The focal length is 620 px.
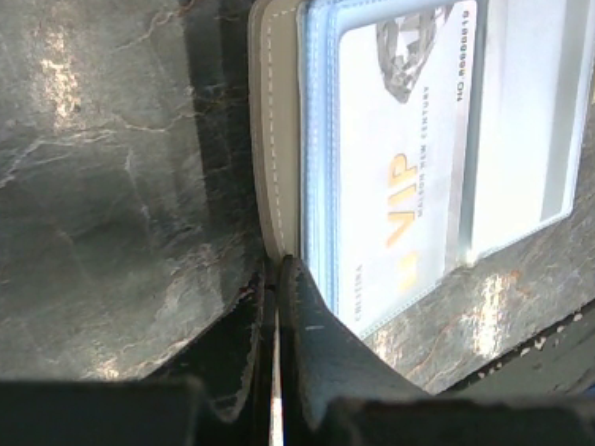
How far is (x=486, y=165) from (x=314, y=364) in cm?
13.1

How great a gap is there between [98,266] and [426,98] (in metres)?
0.095

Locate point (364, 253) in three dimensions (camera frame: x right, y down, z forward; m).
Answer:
(0.019, 0.008, 0.173)

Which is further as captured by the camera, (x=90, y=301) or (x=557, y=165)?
(x=557, y=165)

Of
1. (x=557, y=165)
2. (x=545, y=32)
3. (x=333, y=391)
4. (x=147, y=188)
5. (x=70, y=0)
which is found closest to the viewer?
(x=333, y=391)

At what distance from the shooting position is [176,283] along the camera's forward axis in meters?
0.150

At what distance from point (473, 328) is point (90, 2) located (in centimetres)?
19.0

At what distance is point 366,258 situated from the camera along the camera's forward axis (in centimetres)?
17.5

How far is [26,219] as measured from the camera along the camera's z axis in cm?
12.2

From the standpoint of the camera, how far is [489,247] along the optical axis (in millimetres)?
220

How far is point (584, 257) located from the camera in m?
0.289

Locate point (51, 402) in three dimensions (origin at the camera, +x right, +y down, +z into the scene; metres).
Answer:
(-0.013, 0.010, 0.034)

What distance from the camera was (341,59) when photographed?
140mm

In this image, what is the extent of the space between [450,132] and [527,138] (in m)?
0.042

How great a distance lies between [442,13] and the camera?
0.161 metres

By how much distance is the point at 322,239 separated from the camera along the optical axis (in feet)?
0.519

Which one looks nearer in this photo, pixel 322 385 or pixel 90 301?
pixel 322 385

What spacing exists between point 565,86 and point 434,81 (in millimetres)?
71

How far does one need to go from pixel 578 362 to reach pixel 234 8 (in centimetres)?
27.4

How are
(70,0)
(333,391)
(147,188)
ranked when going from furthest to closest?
1. (147,188)
2. (70,0)
3. (333,391)

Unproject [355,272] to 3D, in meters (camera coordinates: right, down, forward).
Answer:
(0.016, 0.014, 0.174)

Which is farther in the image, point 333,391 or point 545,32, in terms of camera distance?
point 545,32

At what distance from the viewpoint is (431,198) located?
0.187 metres
